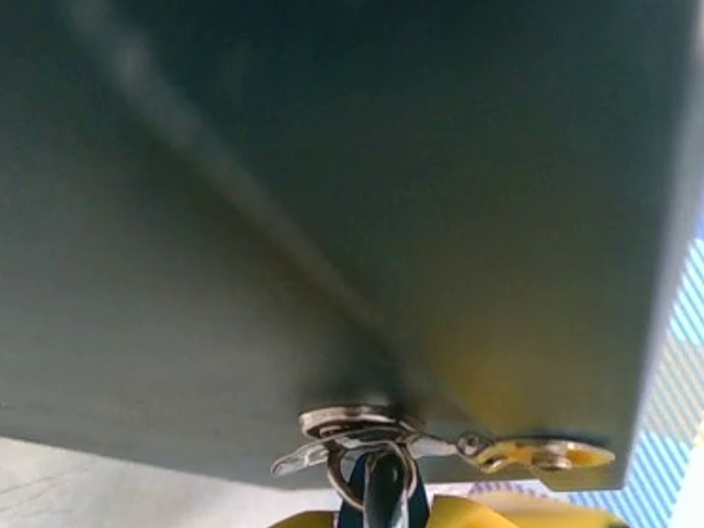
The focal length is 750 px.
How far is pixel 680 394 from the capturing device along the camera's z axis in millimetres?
636

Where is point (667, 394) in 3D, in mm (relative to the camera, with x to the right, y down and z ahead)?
(277, 115, 641)

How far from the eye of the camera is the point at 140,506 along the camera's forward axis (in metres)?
0.208

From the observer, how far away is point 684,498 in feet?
2.074

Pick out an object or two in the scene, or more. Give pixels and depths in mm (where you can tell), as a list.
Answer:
- hasp (540,455)
- silvery shackle (383,508): 75 mm

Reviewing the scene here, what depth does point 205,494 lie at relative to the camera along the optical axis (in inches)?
9.33

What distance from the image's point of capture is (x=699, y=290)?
633mm

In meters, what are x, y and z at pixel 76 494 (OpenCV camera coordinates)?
(-0.067, 0.057, 0.183)

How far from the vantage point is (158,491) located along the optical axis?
21.3cm

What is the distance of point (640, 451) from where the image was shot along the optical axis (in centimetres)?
64.8

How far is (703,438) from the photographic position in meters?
0.627
